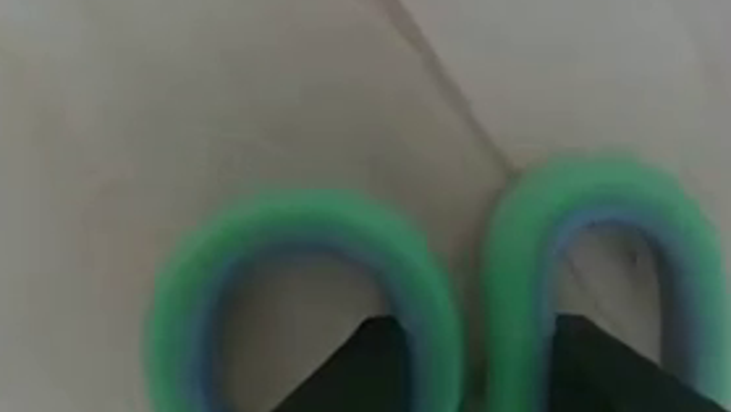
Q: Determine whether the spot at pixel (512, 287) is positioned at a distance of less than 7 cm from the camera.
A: no
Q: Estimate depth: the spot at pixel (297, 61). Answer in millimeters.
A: about 105 mm
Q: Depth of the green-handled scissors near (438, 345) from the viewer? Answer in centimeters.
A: about 9.9 cm
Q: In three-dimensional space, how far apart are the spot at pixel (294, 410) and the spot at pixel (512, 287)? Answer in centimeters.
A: about 3.3 cm
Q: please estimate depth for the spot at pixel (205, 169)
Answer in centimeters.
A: about 10.7 cm
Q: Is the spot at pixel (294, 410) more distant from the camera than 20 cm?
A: no
